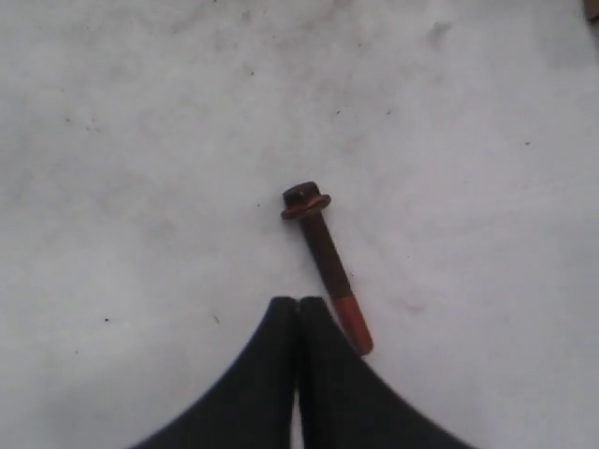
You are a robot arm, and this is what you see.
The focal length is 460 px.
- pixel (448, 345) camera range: 206mm
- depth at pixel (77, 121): 167mm
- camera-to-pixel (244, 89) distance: 180mm
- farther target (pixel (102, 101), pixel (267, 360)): pixel (102, 101)
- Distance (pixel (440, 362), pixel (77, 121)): 179mm
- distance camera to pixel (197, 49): 175mm
